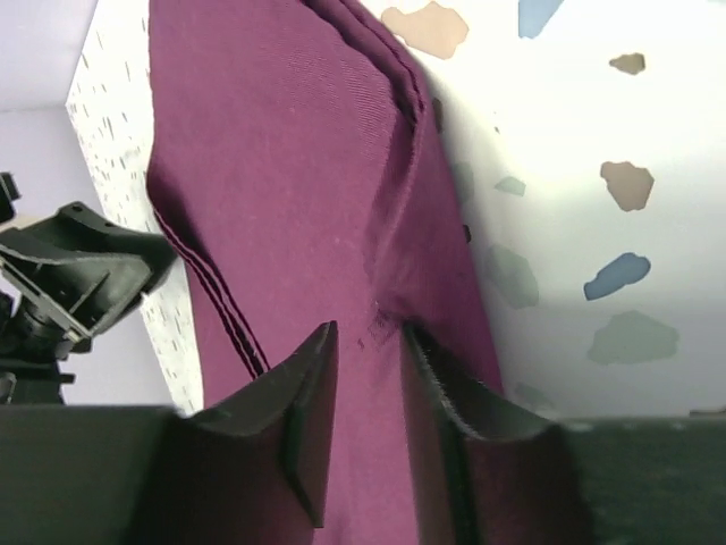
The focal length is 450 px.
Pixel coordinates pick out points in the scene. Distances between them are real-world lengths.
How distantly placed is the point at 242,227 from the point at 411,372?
16.4 centimetres

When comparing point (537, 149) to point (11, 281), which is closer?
point (537, 149)

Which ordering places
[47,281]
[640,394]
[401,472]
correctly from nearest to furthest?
[640,394], [401,472], [47,281]

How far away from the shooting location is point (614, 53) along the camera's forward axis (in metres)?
0.081

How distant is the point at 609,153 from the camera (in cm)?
8.7

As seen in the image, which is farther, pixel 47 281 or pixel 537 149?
pixel 47 281

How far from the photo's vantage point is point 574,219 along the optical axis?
0.097 metres

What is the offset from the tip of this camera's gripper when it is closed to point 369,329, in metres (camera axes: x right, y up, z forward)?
(0.000, -0.001, 0.020)

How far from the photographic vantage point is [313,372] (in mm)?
99

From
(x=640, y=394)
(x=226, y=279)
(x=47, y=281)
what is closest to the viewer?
(x=640, y=394)

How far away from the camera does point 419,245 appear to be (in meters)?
0.119

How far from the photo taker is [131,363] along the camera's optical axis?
79.0 centimetres

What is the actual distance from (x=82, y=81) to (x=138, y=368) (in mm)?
502

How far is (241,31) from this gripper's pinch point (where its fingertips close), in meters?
0.124

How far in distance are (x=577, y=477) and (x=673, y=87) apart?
2.95 inches

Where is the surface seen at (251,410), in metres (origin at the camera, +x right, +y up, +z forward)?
(-0.021, -0.023, 0.078)

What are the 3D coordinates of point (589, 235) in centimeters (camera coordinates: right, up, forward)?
(4.7, 1.0, 9.6)

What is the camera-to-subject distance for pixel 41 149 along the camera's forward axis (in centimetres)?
67.8

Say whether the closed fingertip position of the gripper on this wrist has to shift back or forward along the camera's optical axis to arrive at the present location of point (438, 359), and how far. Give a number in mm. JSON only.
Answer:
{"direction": "back", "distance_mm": 40}

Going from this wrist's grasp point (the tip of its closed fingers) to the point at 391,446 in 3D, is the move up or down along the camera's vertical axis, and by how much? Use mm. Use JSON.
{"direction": "down", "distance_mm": 50}

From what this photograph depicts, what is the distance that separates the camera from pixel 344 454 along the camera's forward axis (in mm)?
210

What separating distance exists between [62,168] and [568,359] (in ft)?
2.688

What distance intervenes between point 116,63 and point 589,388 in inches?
15.76

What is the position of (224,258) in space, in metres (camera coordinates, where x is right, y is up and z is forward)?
(-0.095, 0.014, 0.286)

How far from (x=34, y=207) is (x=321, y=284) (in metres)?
0.710

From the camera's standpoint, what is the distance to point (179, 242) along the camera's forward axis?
320mm

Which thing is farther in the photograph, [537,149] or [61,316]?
[61,316]
